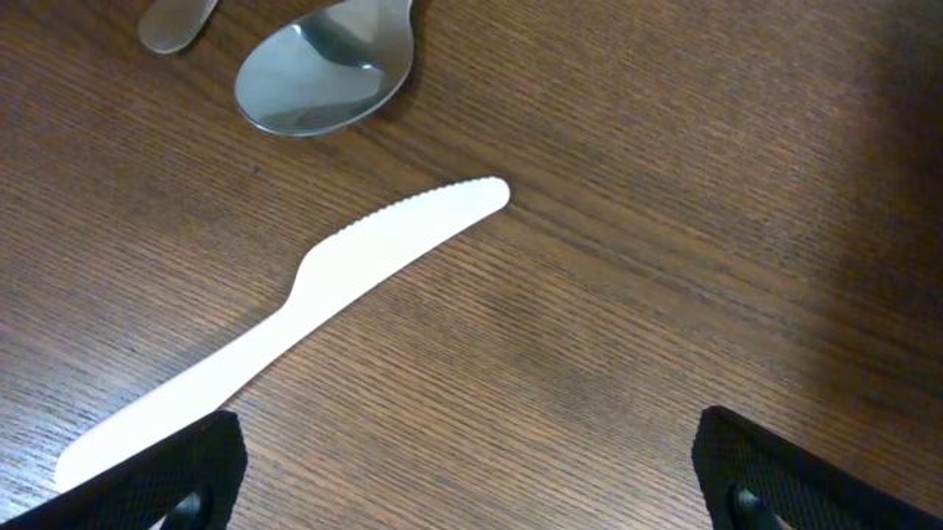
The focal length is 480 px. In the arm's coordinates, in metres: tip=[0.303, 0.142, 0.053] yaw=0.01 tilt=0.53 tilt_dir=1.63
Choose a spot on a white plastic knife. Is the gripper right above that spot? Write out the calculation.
White plastic knife: pixel (374, 248)
Spot straight below the gripper: (475, 381)
Error right in the image ≈ -0.035 m
Error up in the image ≈ 0.043 m
Image right, in the arm's axes = (cos(yaw), sin(yaw)) = (cos(0.01), sin(0.01)) = (1.000, 0.010)
Image up, in the arm's axes = (-sin(yaw), cos(yaw)) = (-0.010, 1.000)
Move = error right · image right + error up · image up = -0.035 · (1.000, 0.010) + 0.043 · (-0.010, 1.000) = (-0.035, 0.043) m
New position = tip + move = (0.303, 0.142) + (-0.035, 0.043) = (0.268, 0.185) m
Distance to move = √((-0.035)² + 0.043²) = 0.055 m
Lined up (within 0.02 m)? 0.055 ≥ 0.02, so no
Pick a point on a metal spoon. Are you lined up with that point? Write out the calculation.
Metal spoon: pixel (326, 71)
Spot straight below the gripper: (475, 381)
Error right in the image ≈ -0.048 m
Error up in the image ≈ 0.098 m
Image right, in the arm's axes = (cos(yaw), sin(yaw)) = (cos(0.01), sin(0.01)) = (1.000, 0.010)
Image up, in the arm's axes = (-sin(yaw), cos(yaw)) = (-0.010, 1.000)
Move = error right · image right + error up · image up = -0.048 · (1.000, 0.010) + 0.098 · (-0.010, 1.000) = (-0.049, 0.098) m
New position = tip + move = (0.303, 0.142) + (-0.049, 0.098) = (0.254, 0.240) m
Distance to move = √((-0.049)² + 0.098²) = 0.110 m
Lined up (within 0.02 m)? 0.110 ≥ 0.02, so no
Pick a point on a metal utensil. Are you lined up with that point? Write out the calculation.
Metal utensil: pixel (171, 22)
Spot straight below the gripper: (475, 381)
Error right in the image ≈ -0.110 m
Error up in the image ≈ 0.123 m
Image right, in the arm's axes = (cos(yaw), sin(yaw)) = (cos(0.01), sin(0.01)) = (1.000, 0.010)
Image up, in the arm's axes = (-sin(yaw), cos(yaw)) = (-0.010, 1.000)
Move = error right · image right + error up · image up = -0.110 · (1.000, 0.010) + 0.123 · (-0.010, 1.000) = (-0.111, 0.122) m
New position = tip + move = (0.303, 0.142) + (-0.111, 0.122) = (0.192, 0.264) m
Distance to move = √((-0.111)² + 0.122²) = 0.165 m
Lined up (within 0.02 m)? 0.165 ≥ 0.02, so no
